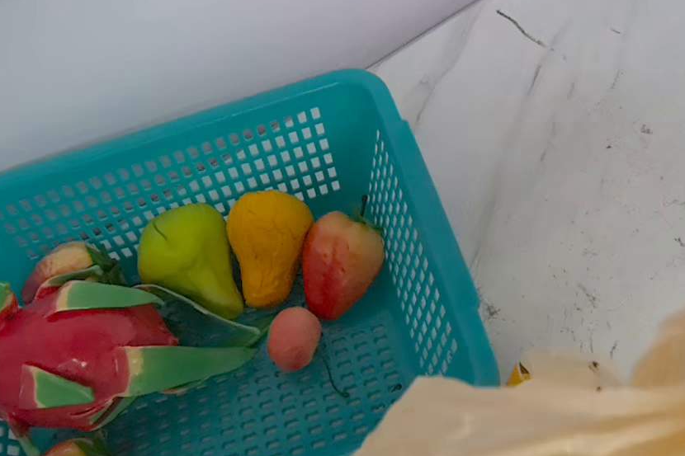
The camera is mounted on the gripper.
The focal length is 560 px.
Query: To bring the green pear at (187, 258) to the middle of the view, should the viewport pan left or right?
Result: left
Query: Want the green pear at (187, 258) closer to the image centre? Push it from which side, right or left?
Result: left
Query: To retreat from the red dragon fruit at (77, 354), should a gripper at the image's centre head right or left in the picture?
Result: right
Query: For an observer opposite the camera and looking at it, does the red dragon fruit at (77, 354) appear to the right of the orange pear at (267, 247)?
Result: yes
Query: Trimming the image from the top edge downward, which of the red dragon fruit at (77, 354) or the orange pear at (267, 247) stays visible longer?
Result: the red dragon fruit
